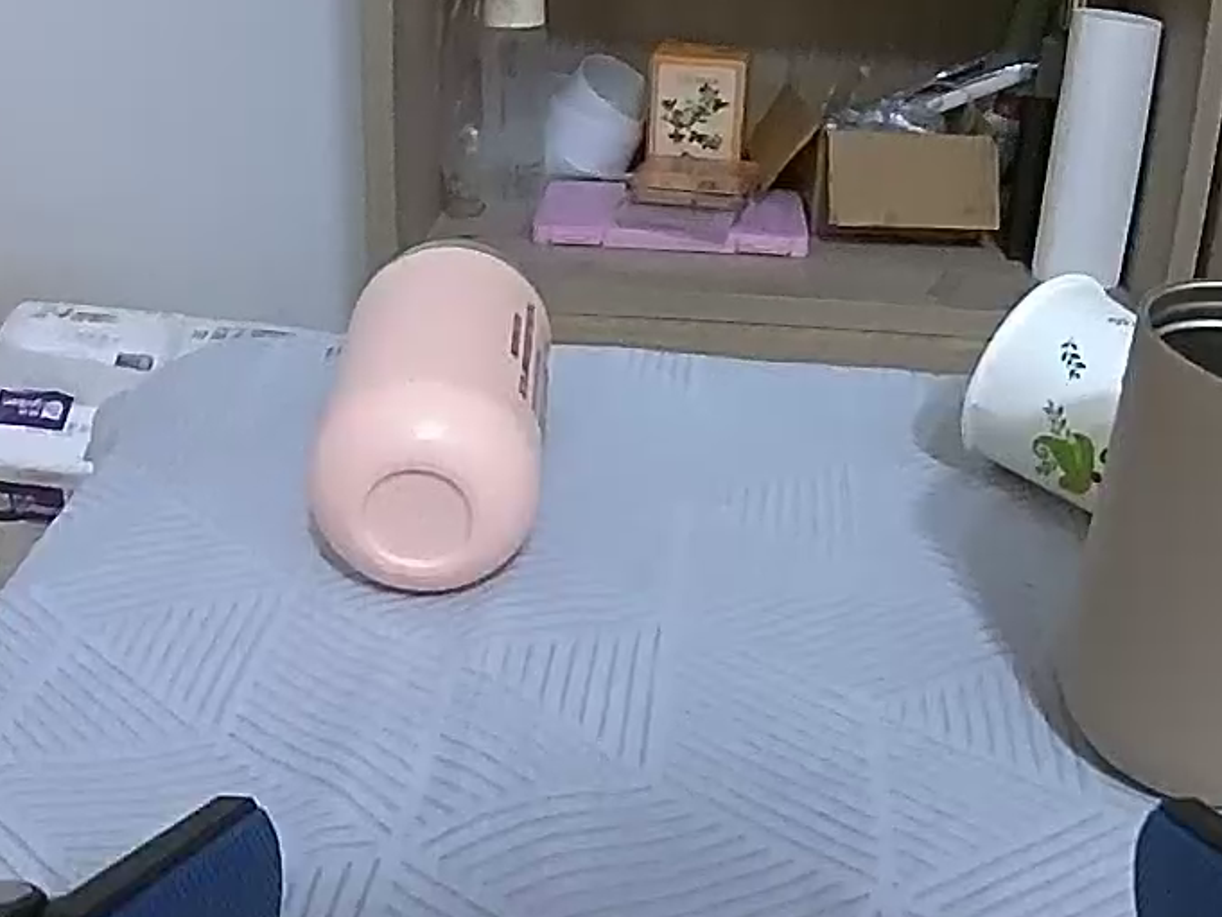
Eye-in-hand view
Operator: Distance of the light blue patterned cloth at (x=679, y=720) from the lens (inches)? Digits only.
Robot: 11.9
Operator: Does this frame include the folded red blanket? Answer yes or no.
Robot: No.
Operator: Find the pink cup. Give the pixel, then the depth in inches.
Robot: (x=436, y=419), 12.5 in
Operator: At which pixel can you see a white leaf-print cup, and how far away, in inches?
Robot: (x=1050, y=392), 14.8 in
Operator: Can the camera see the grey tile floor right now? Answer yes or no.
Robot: No.
